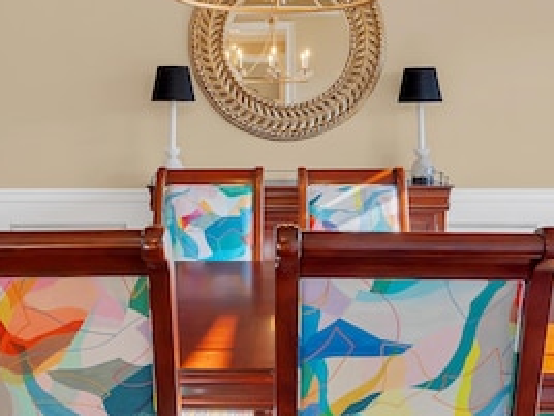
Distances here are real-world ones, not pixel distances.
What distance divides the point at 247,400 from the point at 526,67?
11.0 feet

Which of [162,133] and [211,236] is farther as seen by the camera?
[162,133]

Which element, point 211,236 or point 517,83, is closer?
point 211,236

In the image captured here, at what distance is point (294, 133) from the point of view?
4376 mm

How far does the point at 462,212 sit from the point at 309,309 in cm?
331

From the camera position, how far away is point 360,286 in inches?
49.5

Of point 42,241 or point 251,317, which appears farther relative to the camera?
point 251,317

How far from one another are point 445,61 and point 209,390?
3215mm

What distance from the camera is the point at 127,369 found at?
1305 millimetres

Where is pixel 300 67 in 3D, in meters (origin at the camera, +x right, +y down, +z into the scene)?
(0.13, -0.77, 4.33)

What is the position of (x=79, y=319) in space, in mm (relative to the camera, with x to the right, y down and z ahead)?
(-309, 173, 1277)

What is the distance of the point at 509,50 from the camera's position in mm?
4381

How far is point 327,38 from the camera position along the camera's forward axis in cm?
431

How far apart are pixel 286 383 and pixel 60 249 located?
410 millimetres

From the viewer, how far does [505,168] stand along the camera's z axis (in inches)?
175

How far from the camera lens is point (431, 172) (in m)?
4.11

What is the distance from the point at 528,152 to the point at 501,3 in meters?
0.84

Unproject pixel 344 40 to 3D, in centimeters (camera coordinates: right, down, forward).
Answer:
(37, -92, 433)

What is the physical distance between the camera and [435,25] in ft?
14.3

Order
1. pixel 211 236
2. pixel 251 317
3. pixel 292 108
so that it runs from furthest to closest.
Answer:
pixel 292 108
pixel 211 236
pixel 251 317

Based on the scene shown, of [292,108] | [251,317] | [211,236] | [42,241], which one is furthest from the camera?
[292,108]

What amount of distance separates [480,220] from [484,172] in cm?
26

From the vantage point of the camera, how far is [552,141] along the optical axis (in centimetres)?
443
